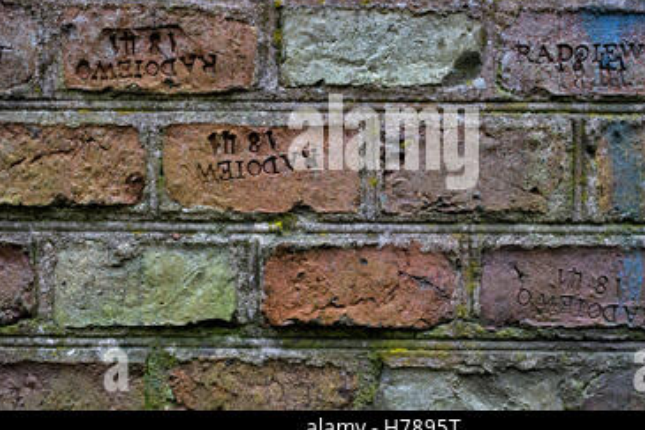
distance from camera to the red brick at x=158, y=48 = 63.9 centimetres
